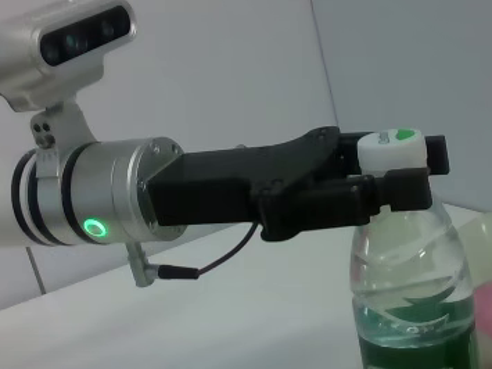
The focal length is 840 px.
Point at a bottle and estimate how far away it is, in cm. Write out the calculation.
Location: (409, 273)
Edge pixels: (362, 352), (475, 336)
Size in the image = sqrt((475 - 362)**2 + (352 - 336)**2) = 114 px
Physical size ~ 5.4 cm
Depth = focal length * physical size / size in the image = 840 * 5.4 / 114 = 39.8 cm
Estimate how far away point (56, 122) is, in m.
0.450
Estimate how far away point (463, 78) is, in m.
0.752
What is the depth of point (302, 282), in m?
0.731
